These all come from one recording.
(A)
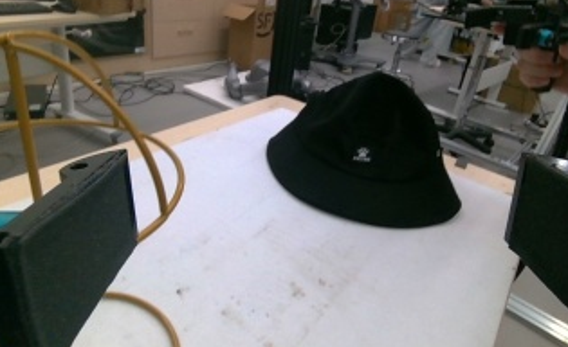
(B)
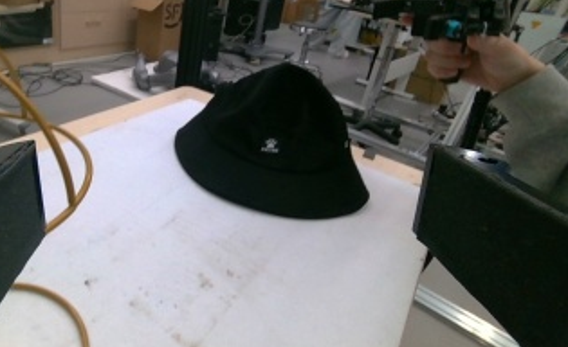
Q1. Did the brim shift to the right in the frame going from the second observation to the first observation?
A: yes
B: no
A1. A

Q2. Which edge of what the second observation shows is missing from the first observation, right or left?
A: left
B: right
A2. B

